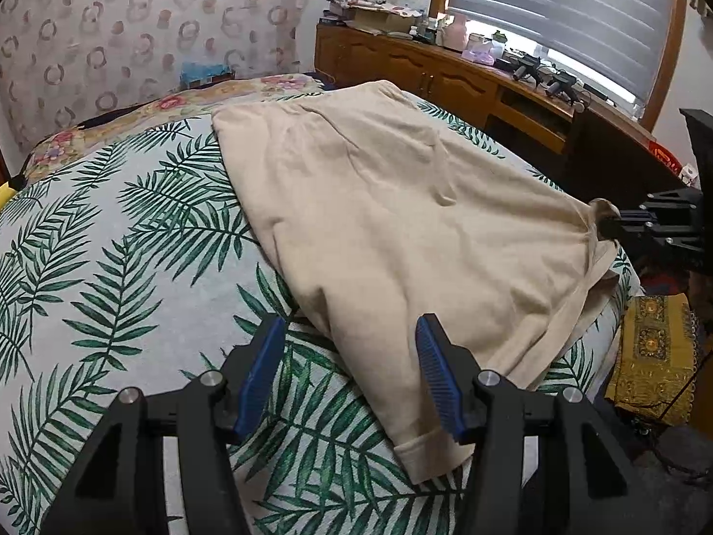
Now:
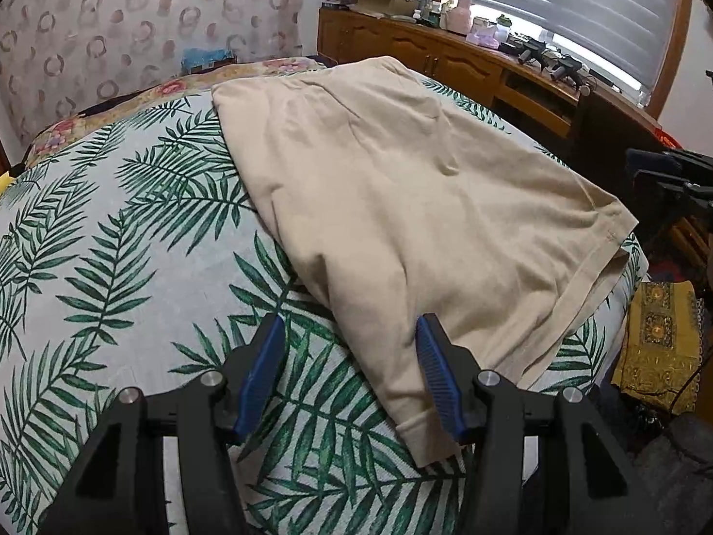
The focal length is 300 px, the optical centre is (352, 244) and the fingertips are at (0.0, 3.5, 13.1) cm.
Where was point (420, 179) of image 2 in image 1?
[417, 209]
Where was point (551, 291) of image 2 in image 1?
[544, 314]
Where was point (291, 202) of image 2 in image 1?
[290, 229]
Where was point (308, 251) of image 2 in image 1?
[309, 284]
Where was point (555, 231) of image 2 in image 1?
[548, 255]
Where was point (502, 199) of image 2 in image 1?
[498, 226]
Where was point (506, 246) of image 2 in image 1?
[502, 271]
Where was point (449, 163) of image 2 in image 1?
[446, 193]
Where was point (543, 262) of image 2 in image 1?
[537, 286]
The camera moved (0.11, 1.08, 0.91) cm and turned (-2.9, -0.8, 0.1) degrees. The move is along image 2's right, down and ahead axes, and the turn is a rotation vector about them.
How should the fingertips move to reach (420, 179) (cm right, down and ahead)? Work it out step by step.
Same point in image 1: (417, 209)
Lens distortion: too large to triangulate
Estimated depth ≈ 20.4 cm
Right of the camera ≈ 4.8 cm
Down from the camera ≈ -4.6 cm
From the fingertips = (right, down, depth) - fingertips = (4.8, -4.6, 20.4) - (0.0, 3.5, 13.1) = (4.8, -8.1, 7.3) cm
Between the fingers? no
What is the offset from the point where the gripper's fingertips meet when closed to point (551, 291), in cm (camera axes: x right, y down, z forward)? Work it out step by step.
Same point in image 1: (544, 314)
Lens distortion: too large to triangulate
Estimated depth ≈ 14.7 cm
Right of the camera ≈ 11.7 cm
Down from the camera ≈ 2.8 cm
From the fingertips = (right, down, depth) - fingertips = (11.7, 2.8, 14.7) - (0.0, 3.5, 13.1) = (11.7, -0.7, 1.6) cm
Between the fingers? no
